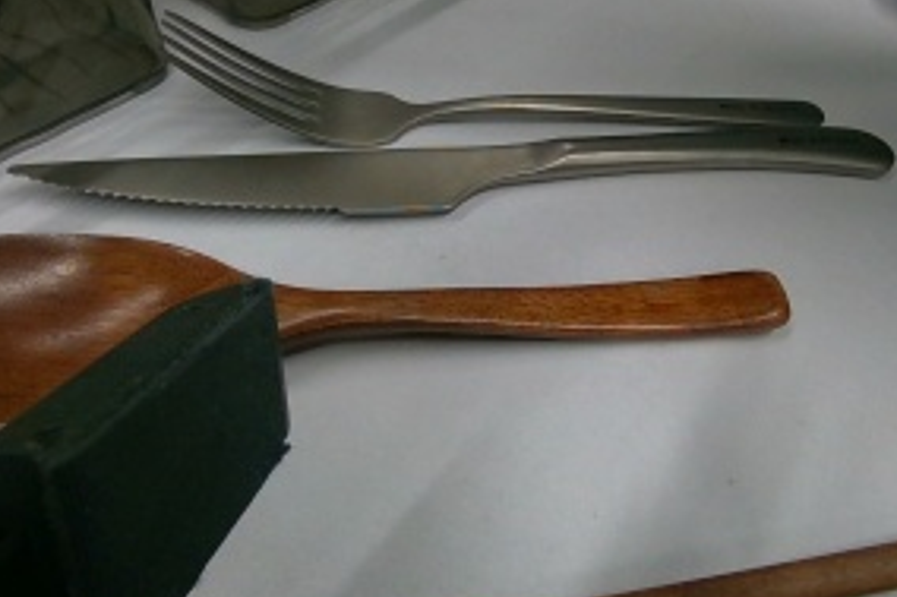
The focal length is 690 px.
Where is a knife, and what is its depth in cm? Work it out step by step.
Location: (399, 181)
Edges: (94, 195), (892, 157)
Apparent span = √((892 − 94)² + (195 − 157)²) = 799 px
Actual span ≈ 21.3 cm
Distance from the camera = focal length × actual span ÷ apparent span = 690 × 21.3 ÷ 799 = 18.4 cm
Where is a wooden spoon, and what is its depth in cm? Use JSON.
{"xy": [14, 307], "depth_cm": 12.0}
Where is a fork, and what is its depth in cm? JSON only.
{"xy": [336, 115], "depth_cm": 18.4}
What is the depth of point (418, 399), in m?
0.14
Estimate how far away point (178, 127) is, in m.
0.17
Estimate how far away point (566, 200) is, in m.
0.18
